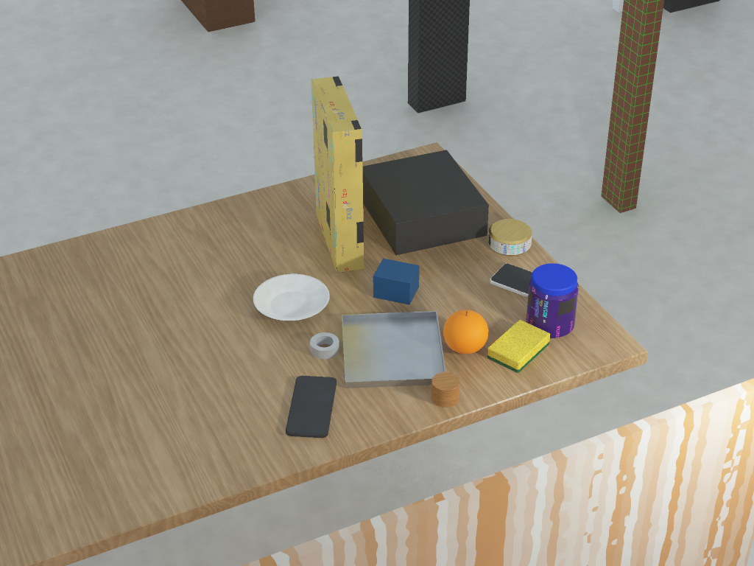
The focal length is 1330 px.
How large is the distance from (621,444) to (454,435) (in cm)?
148.3

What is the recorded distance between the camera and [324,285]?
248.3 cm

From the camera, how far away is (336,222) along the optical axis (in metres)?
2.479

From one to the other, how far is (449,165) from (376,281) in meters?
0.378

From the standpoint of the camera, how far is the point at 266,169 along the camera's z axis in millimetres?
4396

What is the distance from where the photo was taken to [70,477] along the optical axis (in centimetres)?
212.1

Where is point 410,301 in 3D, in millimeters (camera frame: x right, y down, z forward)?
(62, 34, 2469)

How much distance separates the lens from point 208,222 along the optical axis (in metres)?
2.688

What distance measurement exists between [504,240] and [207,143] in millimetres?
2159

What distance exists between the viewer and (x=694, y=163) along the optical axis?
14.457 feet

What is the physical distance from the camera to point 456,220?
8.518 feet

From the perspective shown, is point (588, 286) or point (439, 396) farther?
point (588, 286)

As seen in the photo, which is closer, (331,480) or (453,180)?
(453,180)

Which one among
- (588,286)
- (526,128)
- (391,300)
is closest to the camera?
(391,300)

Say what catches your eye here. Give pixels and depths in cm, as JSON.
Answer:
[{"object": "sponge", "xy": [518, 346], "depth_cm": 233.5}, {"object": "jar", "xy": [553, 299], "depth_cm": 233.1}]

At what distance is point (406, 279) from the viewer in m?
2.445

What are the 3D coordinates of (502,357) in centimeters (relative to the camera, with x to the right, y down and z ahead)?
(21.9, 13.1, 232.0)

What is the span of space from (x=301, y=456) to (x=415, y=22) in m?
2.620
